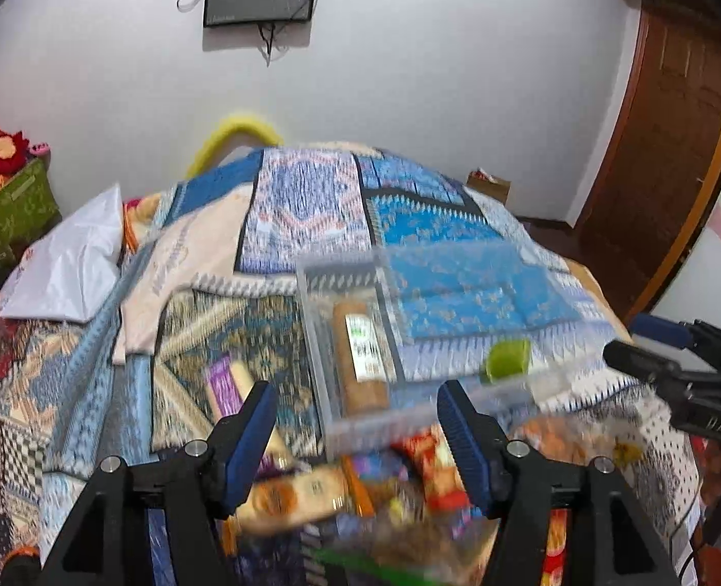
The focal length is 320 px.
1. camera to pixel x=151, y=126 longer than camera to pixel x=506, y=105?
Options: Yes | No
No
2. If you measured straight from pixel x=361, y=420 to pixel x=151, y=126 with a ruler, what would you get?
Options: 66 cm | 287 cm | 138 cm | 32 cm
138 cm
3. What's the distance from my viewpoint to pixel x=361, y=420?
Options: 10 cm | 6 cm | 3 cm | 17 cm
17 cm
